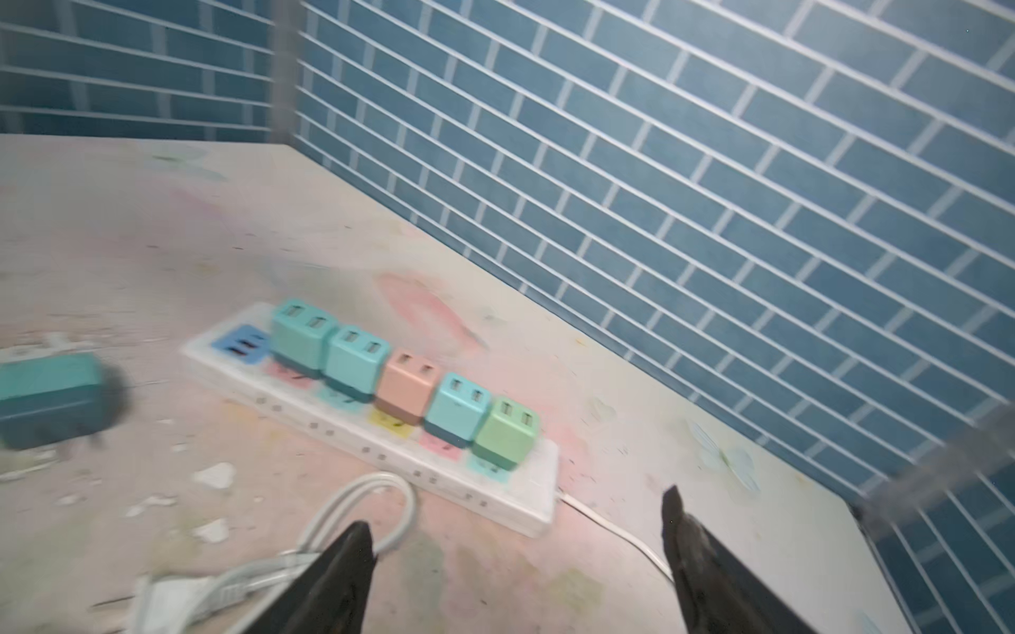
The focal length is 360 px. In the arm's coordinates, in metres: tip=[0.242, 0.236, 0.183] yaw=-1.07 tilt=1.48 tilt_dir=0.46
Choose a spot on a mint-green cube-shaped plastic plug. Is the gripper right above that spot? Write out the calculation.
Mint-green cube-shaped plastic plug: at (505, 439)
Spot straight below the gripper: below the image
Gap right in the image ≈ 0.040 m
Gap up in the image ≈ 0.138 m
Image right, in the arm's axes = (cos(yaw), sin(yaw)) = (cos(-1.07), sin(-1.07)) = (0.480, -0.877)
Image up, in the arm's axes = (-sin(yaw), cos(yaw)) = (0.877, 0.480)
Move = gap right * image right + gap up * image up = 0.040 * (0.480, -0.877) + 0.138 * (0.877, 0.480) = (0.140, 0.031) m
New position = tip + move = (0.242, 0.236) + (0.140, 0.031) = (0.382, 0.267) m
Length of the move = sqrt(0.140^2 + 0.031^2) = 0.143 m
Lined up (within 0.02 m)? 0.143 >= 0.02, so no
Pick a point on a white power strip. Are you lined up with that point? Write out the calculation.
White power strip: at (513, 498)
Spot straight below the gripper: below the image
Gap right in the image ≈ 0.058 m
Gap up in the image ≈ 0.114 m
Image right, in the arm's axes = (cos(yaw), sin(yaw)) = (cos(-1.07), sin(-1.07)) = (0.480, -0.877)
Image up, in the arm's axes = (-sin(yaw), cos(yaw)) = (0.877, 0.480)
Move = gap right * image right + gap up * image up = 0.058 * (0.480, -0.877) + 0.114 * (0.877, 0.480) = (0.128, 0.004) m
New position = tip + move = (0.242, 0.236) + (0.128, 0.004) = (0.370, 0.240) m
Length of the move = sqrt(0.128^2 + 0.004^2) = 0.128 m
Lined up (within 0.02 m)? 0.128 >= 0.02, so no
